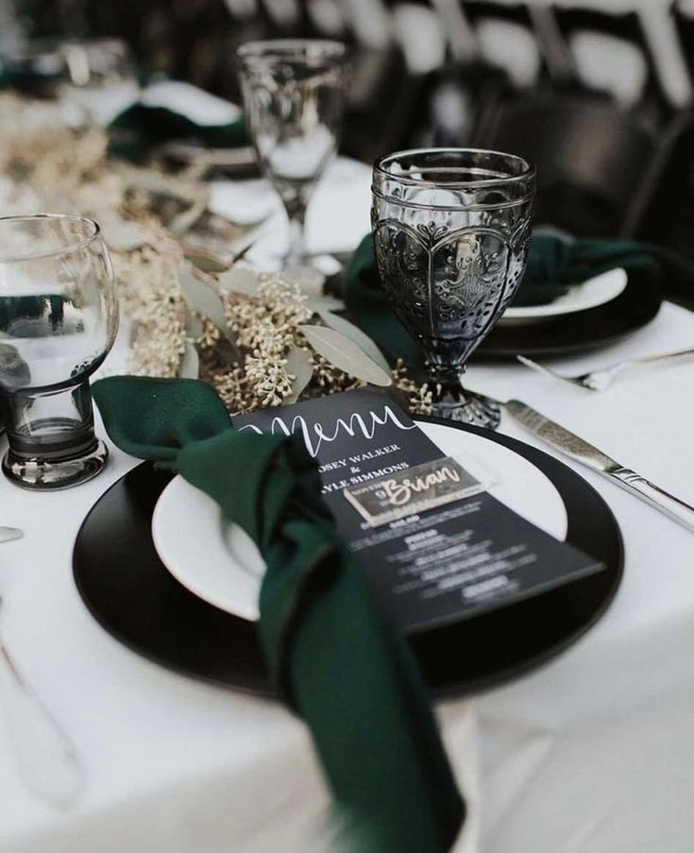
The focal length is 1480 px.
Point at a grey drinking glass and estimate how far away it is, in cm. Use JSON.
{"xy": [452, 256], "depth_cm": 96.7}
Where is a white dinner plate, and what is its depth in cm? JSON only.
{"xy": [240, 559], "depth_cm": 81.6}
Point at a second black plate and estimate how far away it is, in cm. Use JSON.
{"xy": [579, 325], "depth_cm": 116.8}
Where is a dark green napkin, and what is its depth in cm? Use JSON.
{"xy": [165, 130], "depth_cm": 180.6}
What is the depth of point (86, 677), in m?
0.778
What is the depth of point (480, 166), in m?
1.040
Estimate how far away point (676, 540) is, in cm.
88.4
